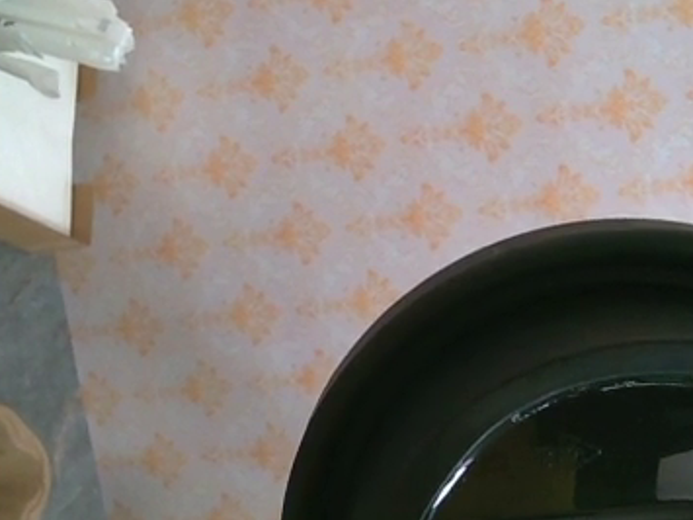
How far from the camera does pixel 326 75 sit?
717 millimetres

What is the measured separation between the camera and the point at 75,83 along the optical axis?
0.723m

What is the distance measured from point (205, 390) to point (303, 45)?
346 mm

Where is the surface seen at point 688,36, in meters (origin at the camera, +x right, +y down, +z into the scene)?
(0.283, -0.184, 0.642)

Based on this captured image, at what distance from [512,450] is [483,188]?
613 millimetres

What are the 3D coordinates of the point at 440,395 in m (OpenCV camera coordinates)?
(0.011, 0.017, 0.092)

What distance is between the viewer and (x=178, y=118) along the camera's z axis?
0.753 meters

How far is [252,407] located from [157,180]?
0.795ft

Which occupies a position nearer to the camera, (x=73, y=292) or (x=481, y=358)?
(x=481, y=358)

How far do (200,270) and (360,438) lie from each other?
680 millimetres

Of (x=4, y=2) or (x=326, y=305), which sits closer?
(x=4, y=2)

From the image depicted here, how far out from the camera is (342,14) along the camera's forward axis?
2.323 ft

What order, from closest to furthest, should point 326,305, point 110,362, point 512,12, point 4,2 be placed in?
point 4,2 < point 512,12 < point 326,305 < point 110,362

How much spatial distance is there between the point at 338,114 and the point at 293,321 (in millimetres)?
199

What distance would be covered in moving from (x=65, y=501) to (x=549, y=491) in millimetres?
678

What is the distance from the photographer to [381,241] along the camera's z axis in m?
0.719

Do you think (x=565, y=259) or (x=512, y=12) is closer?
(x=565, y=259)

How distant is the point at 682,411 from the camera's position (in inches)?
3.69

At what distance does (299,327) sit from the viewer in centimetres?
74.6

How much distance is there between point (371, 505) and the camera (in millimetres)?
90

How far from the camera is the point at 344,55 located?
2.332 ft

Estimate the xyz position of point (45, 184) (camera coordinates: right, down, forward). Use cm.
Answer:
(-25.2, -6.2, 65.8)

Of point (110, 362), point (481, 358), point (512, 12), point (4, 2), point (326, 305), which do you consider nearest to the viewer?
point (481, 358)
